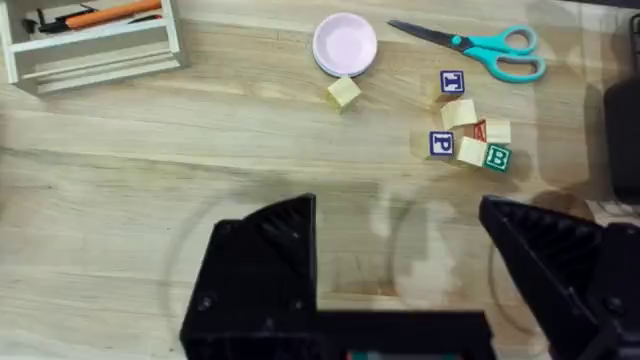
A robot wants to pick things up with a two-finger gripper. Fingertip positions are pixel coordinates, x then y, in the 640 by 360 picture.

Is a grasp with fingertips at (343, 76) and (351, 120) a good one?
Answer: Yes

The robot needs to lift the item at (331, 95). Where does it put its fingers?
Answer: [[323, 115], [359, 81]]

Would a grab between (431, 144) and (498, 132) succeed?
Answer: No

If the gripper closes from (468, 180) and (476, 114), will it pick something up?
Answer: Yes

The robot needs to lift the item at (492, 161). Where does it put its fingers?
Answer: [[471, 180], [488, 115]]

